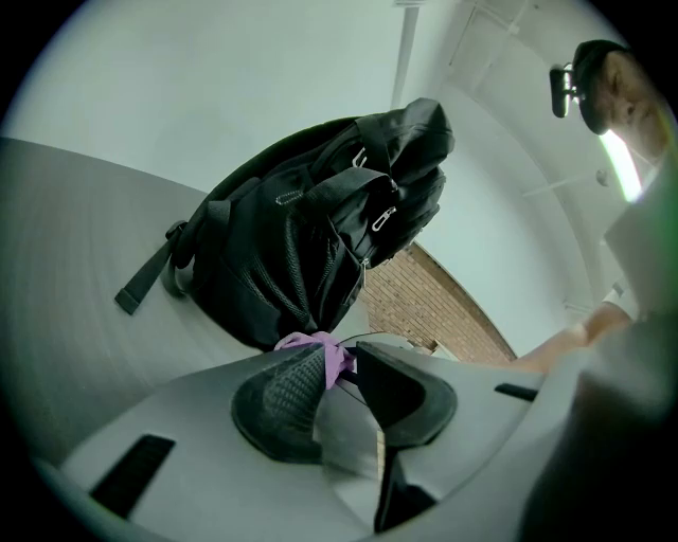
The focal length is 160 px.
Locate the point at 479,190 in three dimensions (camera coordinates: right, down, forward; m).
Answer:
(1.671, -0.896, 1.423)

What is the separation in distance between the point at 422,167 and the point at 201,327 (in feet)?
1.234

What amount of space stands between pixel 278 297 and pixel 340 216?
0.404 feet

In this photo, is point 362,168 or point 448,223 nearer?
point 362,168

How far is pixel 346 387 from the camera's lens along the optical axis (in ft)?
0.603

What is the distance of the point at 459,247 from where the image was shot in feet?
5.113

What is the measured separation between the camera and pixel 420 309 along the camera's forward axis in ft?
5.740

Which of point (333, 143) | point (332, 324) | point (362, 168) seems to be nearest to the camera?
point (362, 168)

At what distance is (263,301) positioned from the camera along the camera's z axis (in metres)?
0.175

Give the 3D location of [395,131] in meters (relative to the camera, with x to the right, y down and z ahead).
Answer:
(0.070, -0.163, 0.155)

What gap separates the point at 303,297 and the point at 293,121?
79.8 cm

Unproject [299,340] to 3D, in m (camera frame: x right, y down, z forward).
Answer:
(-0.054, 0.104, 0.205)

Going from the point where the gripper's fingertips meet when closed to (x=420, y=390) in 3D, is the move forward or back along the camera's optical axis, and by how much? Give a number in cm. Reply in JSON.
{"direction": "back", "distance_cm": 5.7}

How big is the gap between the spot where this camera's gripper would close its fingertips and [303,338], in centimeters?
12.0

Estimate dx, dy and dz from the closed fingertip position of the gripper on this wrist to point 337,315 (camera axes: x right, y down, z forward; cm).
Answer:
(-0.9, 1.9, 11.3)

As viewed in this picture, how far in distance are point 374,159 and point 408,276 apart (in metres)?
1.806

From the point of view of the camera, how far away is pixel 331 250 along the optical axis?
0.187 metres

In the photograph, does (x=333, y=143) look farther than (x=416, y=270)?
No

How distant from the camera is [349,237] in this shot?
0.218 m

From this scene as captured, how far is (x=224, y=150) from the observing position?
1.405 feet

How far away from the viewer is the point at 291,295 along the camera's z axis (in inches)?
7.25

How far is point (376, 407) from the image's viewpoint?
0.273 ft

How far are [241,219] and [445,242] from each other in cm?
194.1

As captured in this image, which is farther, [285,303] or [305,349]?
[285,303]

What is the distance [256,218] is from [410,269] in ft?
6.068

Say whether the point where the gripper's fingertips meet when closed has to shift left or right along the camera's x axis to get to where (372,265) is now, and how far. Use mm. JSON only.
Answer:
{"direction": "right", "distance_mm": 51}

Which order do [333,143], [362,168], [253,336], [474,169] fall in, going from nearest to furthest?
[362,168], [333,143], [253,336], [474,169]
